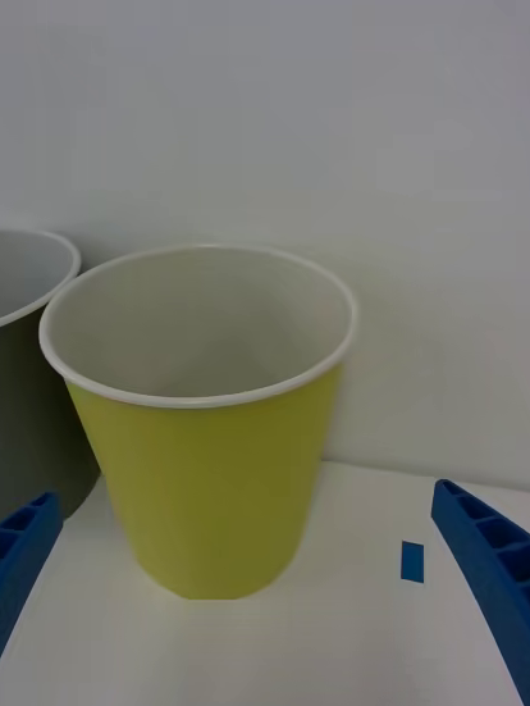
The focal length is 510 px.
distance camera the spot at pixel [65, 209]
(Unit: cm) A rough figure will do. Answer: I'd say 44 centimetres.
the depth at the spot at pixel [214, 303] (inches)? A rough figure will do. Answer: Approximately 17 inches.
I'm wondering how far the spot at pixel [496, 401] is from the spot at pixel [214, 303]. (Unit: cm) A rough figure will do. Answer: Roughly 27 centimetres.
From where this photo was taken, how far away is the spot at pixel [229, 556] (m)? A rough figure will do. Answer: The spot at pixel [229, 556] sits about 0.36 metres away.
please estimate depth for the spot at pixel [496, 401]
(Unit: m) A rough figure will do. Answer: I'd estimate 0.46 metres.
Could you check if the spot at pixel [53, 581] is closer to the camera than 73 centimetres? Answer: yes
